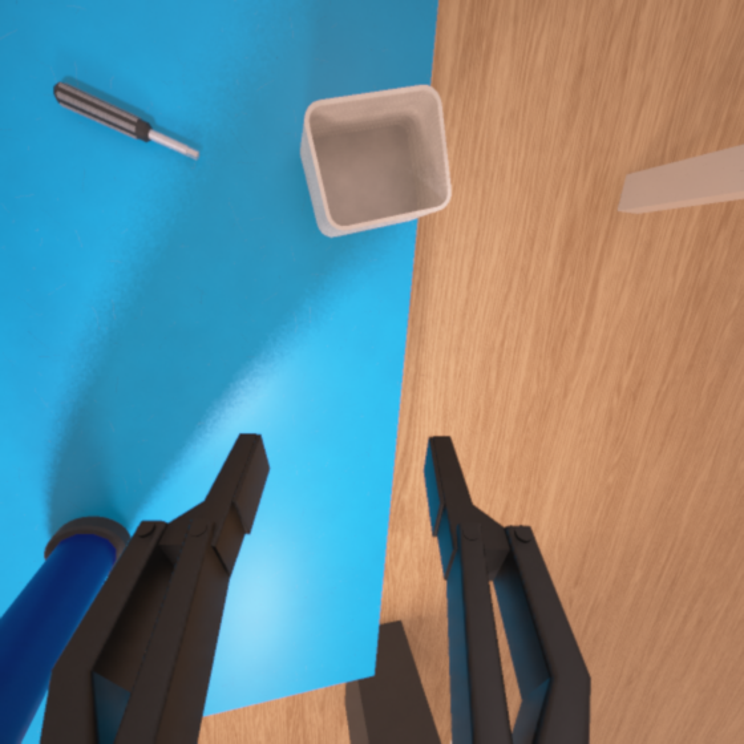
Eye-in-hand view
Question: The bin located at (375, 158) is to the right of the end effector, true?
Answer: Yes

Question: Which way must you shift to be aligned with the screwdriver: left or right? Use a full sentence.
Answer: The side of the gripper that the screwdriver is on is the left.

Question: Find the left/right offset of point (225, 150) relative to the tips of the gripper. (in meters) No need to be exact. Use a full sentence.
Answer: The side offset from the fingertips to point (225, 150) works out to 0.15 metres to the left.

